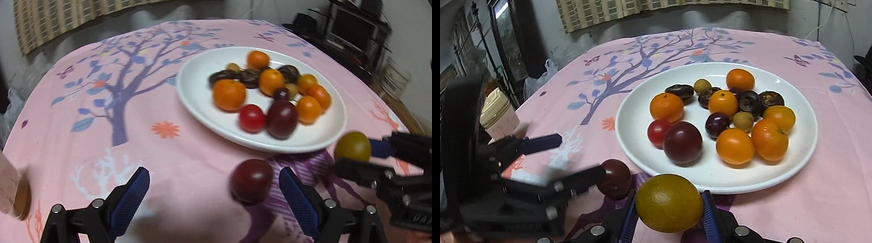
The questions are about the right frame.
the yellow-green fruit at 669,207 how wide 41 millimetres
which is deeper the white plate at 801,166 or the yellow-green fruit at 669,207 the white plate
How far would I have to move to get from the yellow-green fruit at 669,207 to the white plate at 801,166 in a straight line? 122 millimetres
